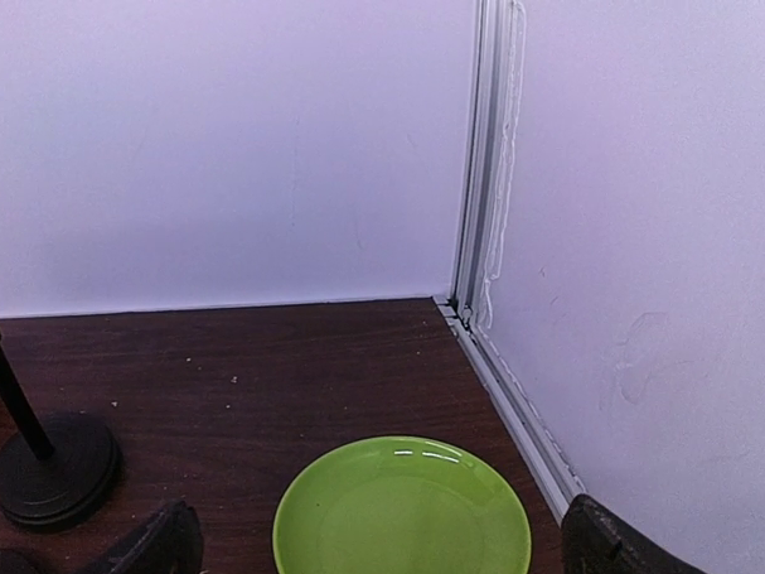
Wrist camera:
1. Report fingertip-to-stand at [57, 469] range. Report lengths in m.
0.270 m in a straight line.
